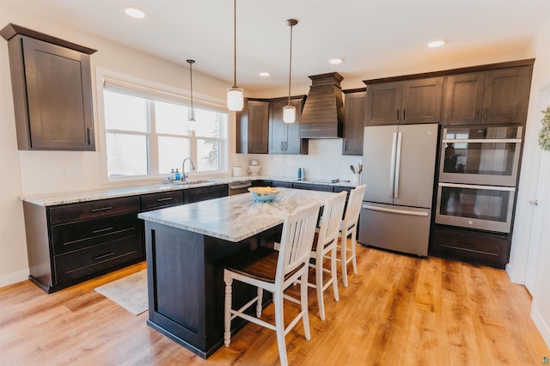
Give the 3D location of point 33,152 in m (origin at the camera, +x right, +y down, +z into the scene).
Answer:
(-2.47, -0.31, 2.71)

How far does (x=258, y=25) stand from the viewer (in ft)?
8.95

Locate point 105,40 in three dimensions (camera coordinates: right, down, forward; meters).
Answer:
(-2.02, -1.69, 3.16)

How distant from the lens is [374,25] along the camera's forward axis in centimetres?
269

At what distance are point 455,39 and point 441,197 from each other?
1861 millimetres

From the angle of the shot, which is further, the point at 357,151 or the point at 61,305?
the point at 357,151

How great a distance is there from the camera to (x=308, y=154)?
5.10m

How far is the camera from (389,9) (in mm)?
2385

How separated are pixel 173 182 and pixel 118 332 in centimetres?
233

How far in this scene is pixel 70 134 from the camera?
2.70 m

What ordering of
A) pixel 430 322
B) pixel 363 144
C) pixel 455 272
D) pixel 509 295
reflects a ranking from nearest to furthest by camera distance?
pixel 430 322
pixel 509 295
pixel 455 272
pixel 363 144

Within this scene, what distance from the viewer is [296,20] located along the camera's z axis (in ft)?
8.54

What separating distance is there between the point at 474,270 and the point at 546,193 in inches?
48.6

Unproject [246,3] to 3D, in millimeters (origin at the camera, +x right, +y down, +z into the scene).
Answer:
(-253, -1582, 2338)

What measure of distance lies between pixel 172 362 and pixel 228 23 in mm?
2967

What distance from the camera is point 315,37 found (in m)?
3.00

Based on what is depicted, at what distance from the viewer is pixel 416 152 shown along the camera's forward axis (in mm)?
3463

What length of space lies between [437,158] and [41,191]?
181 inches

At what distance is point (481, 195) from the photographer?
3.23 metres

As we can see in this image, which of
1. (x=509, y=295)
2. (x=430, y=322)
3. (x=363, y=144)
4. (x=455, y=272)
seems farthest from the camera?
(x=363, y=144)

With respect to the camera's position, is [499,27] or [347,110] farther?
[347,110]

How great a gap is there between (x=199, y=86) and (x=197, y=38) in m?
1.37

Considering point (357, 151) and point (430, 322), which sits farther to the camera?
point (357, 151)
